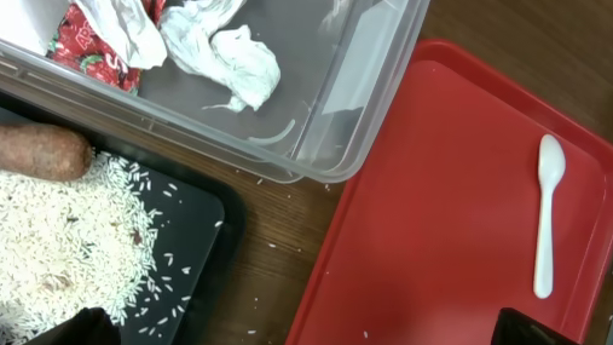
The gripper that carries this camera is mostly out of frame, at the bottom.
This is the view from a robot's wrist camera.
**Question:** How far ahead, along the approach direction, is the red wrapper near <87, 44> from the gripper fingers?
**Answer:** 19 cm

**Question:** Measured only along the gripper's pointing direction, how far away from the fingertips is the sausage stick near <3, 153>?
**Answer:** 14 cm

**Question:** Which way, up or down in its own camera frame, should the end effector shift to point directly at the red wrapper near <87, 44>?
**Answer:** Up

